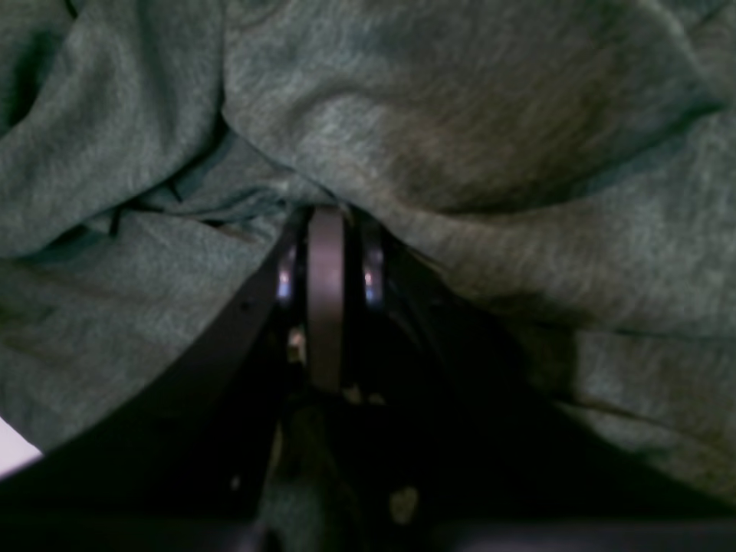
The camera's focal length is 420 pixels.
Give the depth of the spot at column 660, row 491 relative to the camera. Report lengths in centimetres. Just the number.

4.9

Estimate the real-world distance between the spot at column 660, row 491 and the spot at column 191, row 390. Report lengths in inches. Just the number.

2.4

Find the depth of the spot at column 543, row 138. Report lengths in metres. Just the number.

0.089

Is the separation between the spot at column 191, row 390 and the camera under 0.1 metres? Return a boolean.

True

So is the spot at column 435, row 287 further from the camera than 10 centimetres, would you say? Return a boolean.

False

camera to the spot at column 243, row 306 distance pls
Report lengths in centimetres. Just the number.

8.0

